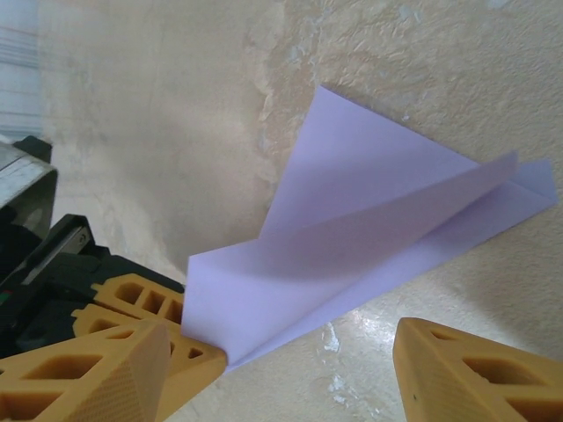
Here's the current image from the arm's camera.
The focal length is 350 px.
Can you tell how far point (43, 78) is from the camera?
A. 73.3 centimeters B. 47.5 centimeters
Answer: B
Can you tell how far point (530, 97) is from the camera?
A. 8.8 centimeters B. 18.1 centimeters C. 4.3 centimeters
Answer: A
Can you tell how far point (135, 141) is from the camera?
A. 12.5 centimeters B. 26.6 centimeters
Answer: B
